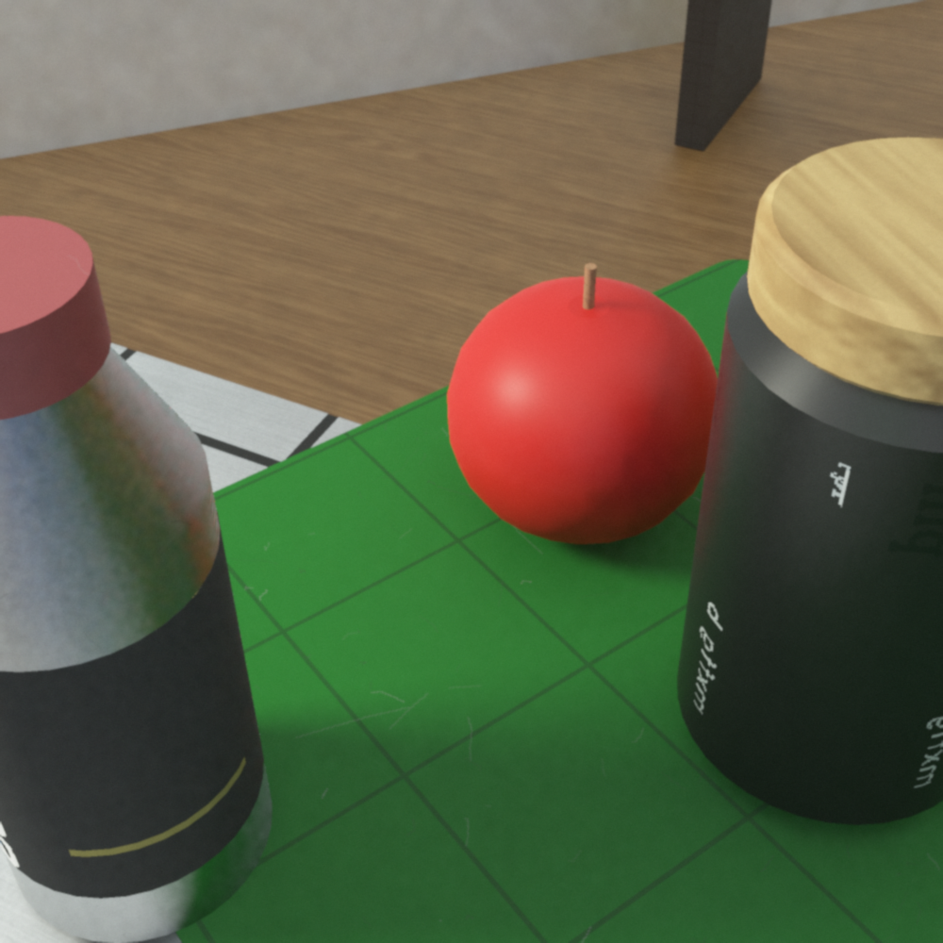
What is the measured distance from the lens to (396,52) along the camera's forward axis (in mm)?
2577

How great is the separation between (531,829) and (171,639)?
0.091 m

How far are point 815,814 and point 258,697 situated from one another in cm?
11.5

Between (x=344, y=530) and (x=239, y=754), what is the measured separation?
96 mm

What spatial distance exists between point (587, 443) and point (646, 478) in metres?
0.016

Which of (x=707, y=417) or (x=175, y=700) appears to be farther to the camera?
(x=707, y=417)

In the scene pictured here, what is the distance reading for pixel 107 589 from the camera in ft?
0.612

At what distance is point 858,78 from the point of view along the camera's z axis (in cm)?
264.2

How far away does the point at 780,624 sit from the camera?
0.225 meters

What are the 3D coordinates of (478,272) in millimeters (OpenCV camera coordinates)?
(11, -319, 2136)

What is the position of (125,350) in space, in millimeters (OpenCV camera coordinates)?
(-98, -34, 379)

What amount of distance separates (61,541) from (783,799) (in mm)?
143

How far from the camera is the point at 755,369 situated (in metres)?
0.205

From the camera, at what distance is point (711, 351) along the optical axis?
37.3cm

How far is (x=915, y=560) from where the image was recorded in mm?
205

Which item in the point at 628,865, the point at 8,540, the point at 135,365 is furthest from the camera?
the point at 135,365

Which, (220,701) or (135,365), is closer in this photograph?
(220,701)

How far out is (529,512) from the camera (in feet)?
0.957

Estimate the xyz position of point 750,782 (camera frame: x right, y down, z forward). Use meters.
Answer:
(0.053, 0.059, 0.254)

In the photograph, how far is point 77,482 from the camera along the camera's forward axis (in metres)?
0.182

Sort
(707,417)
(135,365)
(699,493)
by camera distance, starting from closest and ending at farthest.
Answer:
1. (707,417)
2. (699,493)
3. (135,365)

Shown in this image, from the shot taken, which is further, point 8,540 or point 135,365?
point 135,365
